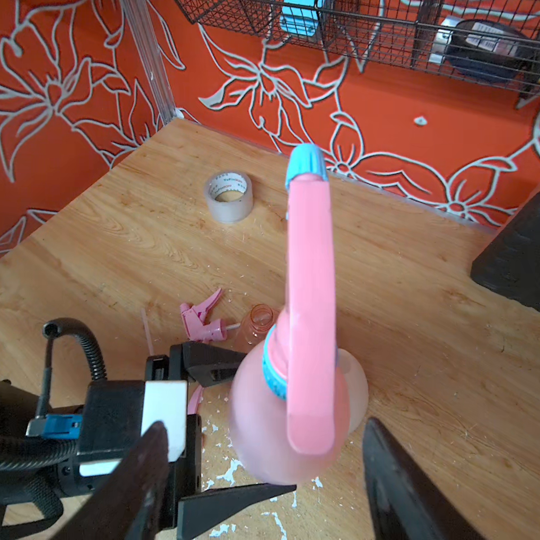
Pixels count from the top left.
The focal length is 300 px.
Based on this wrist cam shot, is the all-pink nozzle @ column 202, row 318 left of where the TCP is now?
yes
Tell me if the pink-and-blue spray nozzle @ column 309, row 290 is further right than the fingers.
yes
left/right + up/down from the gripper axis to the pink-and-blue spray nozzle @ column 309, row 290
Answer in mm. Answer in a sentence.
To center the pink-and-blue spray nozzle @ column 309, row 290 on the tool axis, the gripper moves 12 mm right and 40 mm up.
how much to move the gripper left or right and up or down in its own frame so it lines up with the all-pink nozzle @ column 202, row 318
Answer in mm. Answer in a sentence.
Aligning the claw with the all-pink nozzle @ column 202, row 318 in gripper coordinates takes 104 mm left and 194 mm down.
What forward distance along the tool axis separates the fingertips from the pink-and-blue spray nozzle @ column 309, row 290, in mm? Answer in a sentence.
In the gripper's forward direction, the gap from the tips to the pink-and-blue spray nozzle @ column 309, row 290 measures 16 mm.
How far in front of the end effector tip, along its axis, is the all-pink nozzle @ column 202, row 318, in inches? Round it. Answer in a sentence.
Measured along the approach axis, the fingertips are short of the all-pink nozzle @ column 202, row 318 by 13 in.
